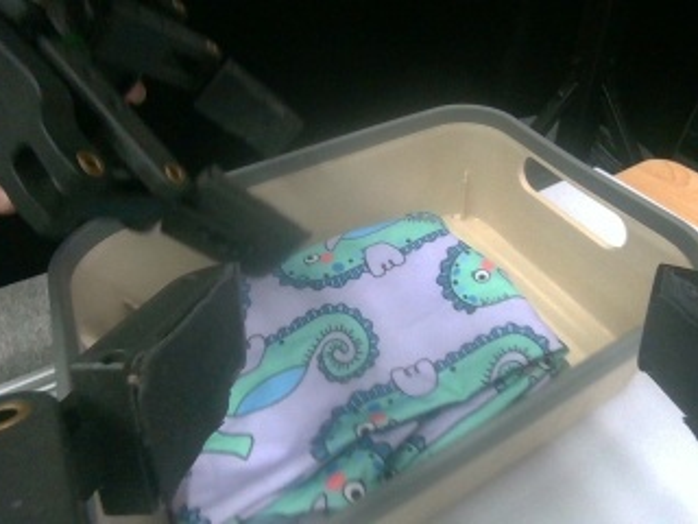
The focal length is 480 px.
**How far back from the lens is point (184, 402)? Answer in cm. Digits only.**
7.2

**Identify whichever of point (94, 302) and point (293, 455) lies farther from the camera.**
point (94, 302)

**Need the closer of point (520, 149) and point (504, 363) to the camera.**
point (504, 363)

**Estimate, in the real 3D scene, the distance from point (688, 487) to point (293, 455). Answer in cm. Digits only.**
18.4

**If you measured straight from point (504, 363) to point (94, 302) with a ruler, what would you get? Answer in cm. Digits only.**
20.8

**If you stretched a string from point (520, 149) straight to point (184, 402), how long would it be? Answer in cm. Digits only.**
27.0

